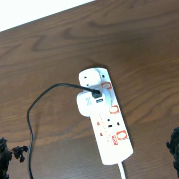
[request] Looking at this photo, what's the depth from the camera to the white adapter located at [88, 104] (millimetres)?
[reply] approx. 321 millimetres
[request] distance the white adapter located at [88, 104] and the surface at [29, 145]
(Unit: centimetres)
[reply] approx. 18.3 centimetres
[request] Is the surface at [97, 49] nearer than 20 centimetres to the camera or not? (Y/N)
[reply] N
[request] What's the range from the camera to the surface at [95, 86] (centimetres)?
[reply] approx. 35.8 centimetres
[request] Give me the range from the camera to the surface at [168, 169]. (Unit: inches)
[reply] approx. 12.8 inches
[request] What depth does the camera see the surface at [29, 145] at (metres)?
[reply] approx. 0.375 metres
